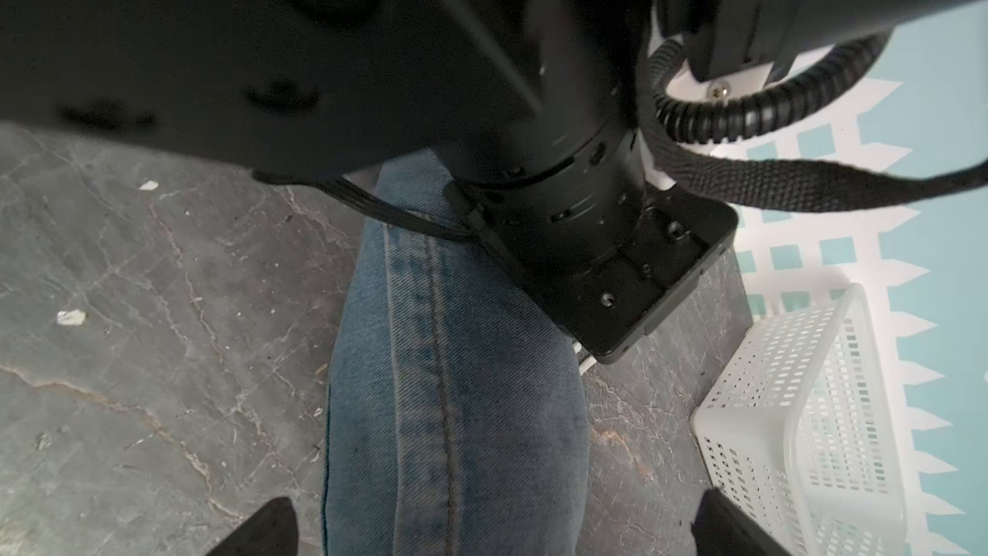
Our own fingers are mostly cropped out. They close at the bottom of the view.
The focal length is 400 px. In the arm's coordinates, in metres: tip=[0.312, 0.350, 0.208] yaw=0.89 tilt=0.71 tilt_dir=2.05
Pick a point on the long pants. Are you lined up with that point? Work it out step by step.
Long pants: at (452, 416)
Where the gripper would land if lowered straight down: (401, 430)
Offset right in the image ≈ 0.001 m
Offset up in the image ≈ 0.020 m
Image right, in the arm's axes = (cos(yaw), sin(yaw)) = (cos(0.89), sin(0.89)) = (0.629, 0.777)
Image up, in the arm's axes = (-sin(yaw), cos(yaw)) = (-0.777, 0.629)
Move = offset right × image right + offset up × image up = 0.001 × (0.629, 0.777) + 0.020 × (-0.777, 0.629) = (-0.015, 0.013) m
Goal = tip + move = (0.312, 0.350) + (-0.015, 0.013) = (0.297, 0.363) m
Distance to move = √((-0.015)² + 0.013²) = 0.01985 m
Lined up (within 0.02 m)? 0.01985 < 0.02, so yes
